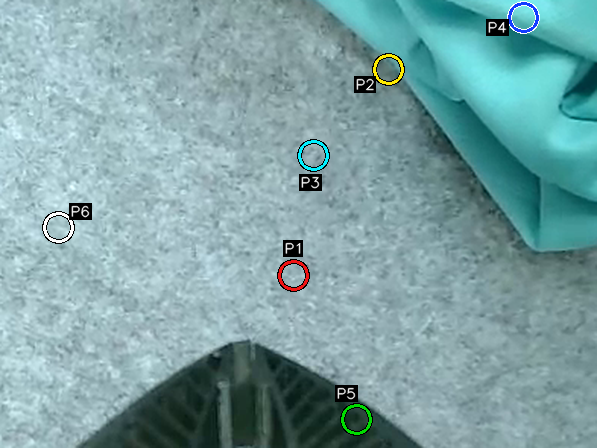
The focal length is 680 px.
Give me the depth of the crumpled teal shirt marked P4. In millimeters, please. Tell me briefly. That's 162 millimetres.
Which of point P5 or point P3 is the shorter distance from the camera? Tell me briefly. Point P5 is in front.
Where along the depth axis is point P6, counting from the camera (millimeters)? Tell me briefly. Roughly 219 millimetres.
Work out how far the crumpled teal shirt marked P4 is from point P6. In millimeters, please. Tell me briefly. Somewhere around 149 millimetres.
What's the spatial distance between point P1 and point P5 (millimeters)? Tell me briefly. Just about 112 millimetres.
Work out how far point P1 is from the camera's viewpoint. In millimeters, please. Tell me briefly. I'd estimate 220 millimetres.
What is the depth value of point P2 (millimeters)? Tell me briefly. Around 202 millimetres.
